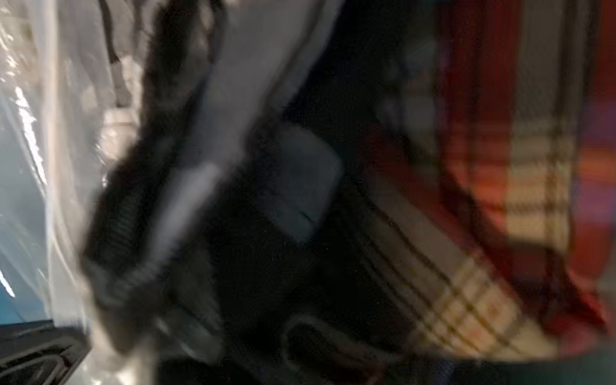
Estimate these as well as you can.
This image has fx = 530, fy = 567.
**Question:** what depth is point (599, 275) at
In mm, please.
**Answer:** Depth: 113 mm.

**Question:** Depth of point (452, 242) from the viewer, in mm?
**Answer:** I'd estimate 117 mm.

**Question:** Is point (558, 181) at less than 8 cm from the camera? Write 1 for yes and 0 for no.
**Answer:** 0

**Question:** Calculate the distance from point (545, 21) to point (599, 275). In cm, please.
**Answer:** They're about 4.8 cm apart.

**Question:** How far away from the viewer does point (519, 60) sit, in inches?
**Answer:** About 4.2 in.

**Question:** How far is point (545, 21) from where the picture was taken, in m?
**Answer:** Somewhere near 0.105 m.

